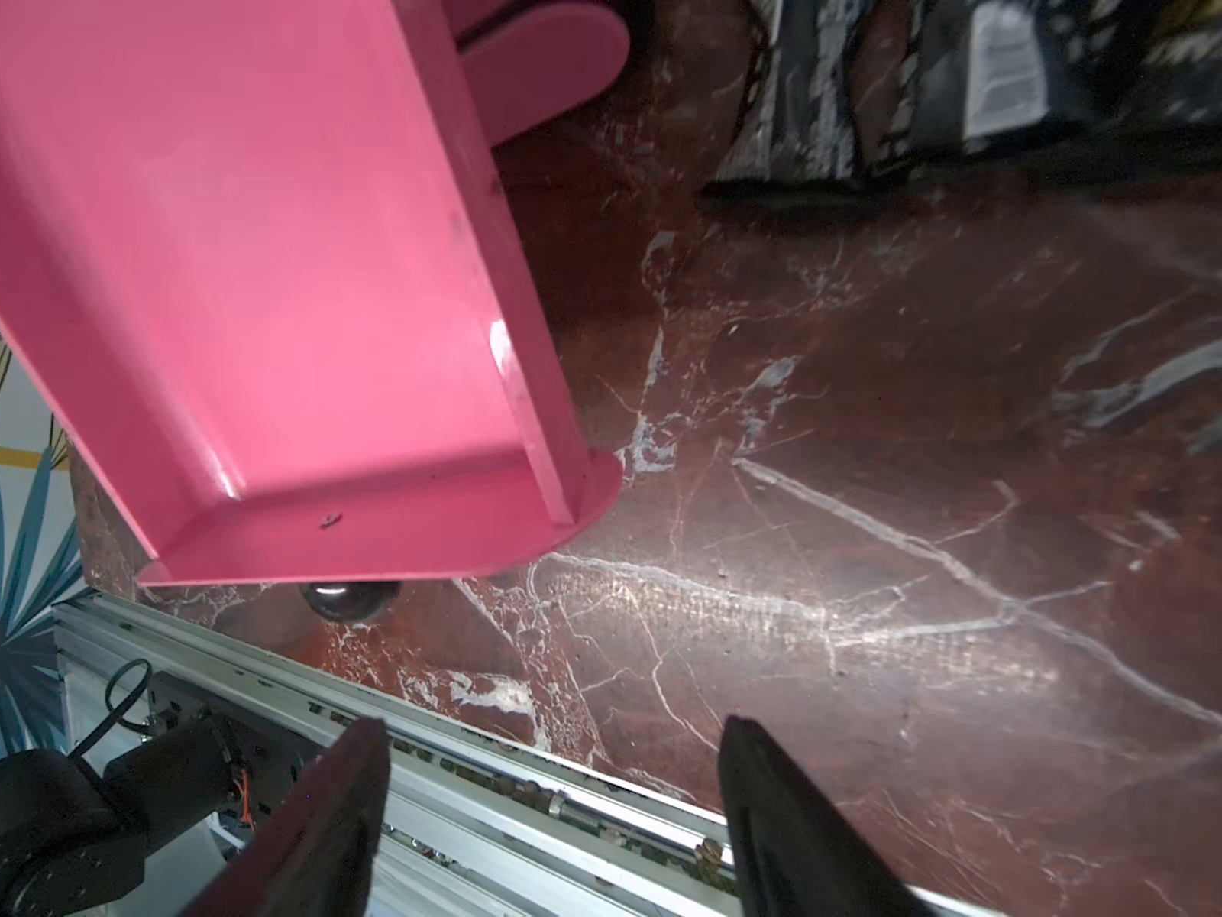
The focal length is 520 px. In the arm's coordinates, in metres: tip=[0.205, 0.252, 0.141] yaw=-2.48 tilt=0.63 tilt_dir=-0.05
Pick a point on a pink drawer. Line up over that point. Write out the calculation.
Pink drawer: pixel (267, 279)
Going straight down, the gripper lands at: (706, 568)
Error right in the picture ≈ -0.101 m
Error up in the picture ≈ 0.093 m
Picture right, in the arm's axes = (cos(yaw), sin(yaw)) = (cos(-2.48), sin(-2.48)) = (-0.789, -0.614)
Picture up, in the arm's axes = (-sin(yaw), cos(yaw)) = (0.614, -0.789)
Move = error right × picture right + error up × picture up = -0.101 × (-0.789, -0.614) + 0.093 × (0.614, -0.789) = (0.137, -0.011) m
New position = tip + move = (0.205, 0.252) + (0.137, -0.011) = (0.342, 0.241) m
Distance to move = √(0.137² + (-0.011)²) = 0.137 m
Lined up before moving (within 0.02 m)? 0.137 ≥ 0.02, so no
